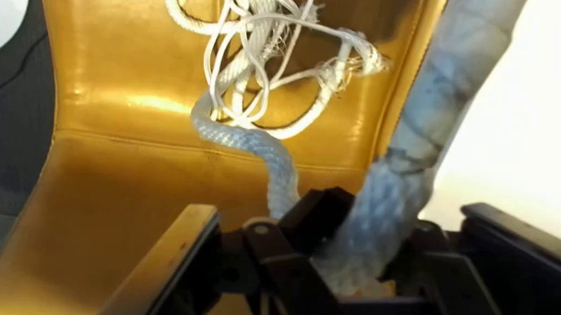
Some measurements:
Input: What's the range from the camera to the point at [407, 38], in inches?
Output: 18.5 inches
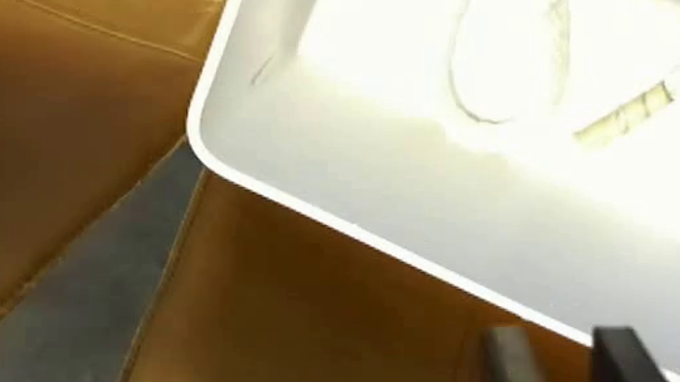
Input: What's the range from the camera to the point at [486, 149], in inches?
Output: 24.5 inches
